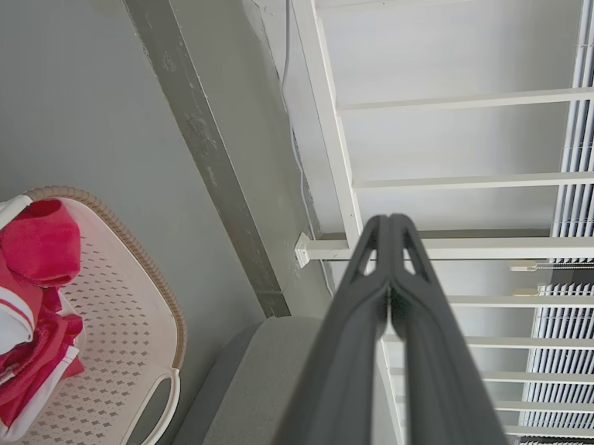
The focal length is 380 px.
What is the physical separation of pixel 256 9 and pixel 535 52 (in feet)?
2.158

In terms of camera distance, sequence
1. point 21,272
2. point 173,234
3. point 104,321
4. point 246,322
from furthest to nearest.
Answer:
point 246,322
point 173,234
point 104,321
point 21,272

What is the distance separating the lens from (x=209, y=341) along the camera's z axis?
2.687 feet

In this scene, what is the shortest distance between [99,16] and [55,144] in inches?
8.17

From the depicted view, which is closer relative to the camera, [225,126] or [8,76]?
[8,76]

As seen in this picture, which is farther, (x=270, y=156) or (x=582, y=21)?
(x=270, y=156)

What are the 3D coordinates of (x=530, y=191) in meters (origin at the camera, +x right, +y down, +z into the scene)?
(0.662, -0.088, 0.977)

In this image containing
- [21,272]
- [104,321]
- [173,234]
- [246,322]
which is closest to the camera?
[21,272]

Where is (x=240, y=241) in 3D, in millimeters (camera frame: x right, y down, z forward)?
(-122, 41, 887)

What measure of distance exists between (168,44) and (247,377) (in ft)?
1.874

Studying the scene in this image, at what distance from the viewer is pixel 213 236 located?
839mm

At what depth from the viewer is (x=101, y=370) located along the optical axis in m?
0.538

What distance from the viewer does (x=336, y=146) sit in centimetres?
81.1

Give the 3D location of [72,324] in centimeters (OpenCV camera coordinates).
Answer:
(-27.3, 12.5, 52.5)

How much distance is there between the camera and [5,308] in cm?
37.3

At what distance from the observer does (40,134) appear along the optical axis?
515 mm

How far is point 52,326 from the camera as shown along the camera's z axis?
1.506ft

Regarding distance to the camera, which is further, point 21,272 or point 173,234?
point 173,234

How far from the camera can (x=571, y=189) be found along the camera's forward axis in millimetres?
781

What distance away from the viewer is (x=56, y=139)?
0.535 m

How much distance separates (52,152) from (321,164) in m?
0.692

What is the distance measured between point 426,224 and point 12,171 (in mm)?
983

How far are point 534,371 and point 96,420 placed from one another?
4.208 feet
